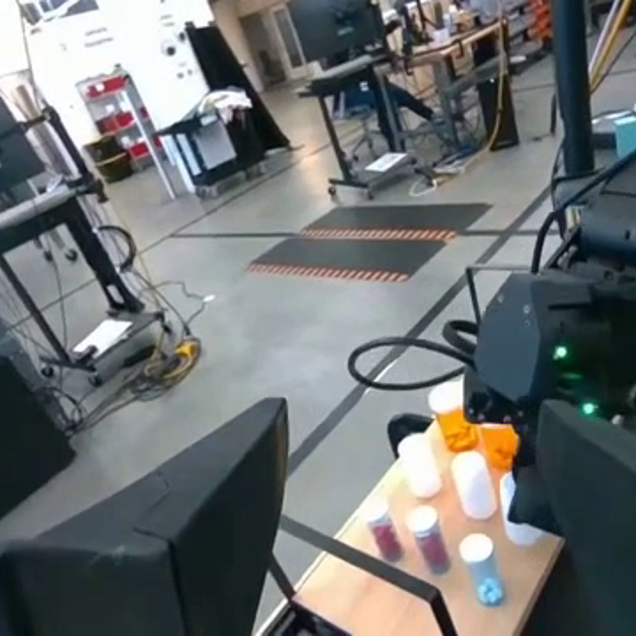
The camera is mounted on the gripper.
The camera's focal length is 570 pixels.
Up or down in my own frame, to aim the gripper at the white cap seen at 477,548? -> down
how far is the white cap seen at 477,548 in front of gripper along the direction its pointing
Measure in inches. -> 10.4
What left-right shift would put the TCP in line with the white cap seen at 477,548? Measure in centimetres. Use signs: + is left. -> -7.9
